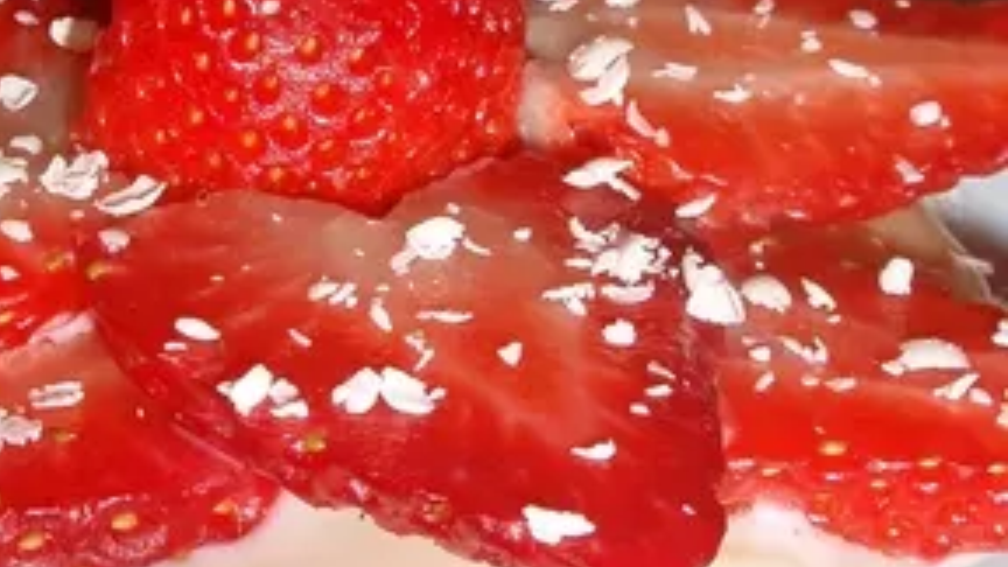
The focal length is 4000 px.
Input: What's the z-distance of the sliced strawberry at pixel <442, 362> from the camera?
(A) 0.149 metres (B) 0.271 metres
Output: (B) 0.271 metres
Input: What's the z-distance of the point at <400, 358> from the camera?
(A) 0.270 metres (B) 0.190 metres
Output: (A) 0.270 metres
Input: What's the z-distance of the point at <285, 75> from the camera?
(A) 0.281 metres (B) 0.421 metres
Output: (A) 0.281 metres
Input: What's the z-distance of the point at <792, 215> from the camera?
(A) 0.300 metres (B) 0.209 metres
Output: (A) 0.300 metres
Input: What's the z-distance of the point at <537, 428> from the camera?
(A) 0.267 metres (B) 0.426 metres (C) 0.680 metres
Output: (A) 0.267 metres
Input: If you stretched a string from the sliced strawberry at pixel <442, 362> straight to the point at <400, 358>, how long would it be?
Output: 0.003 metres
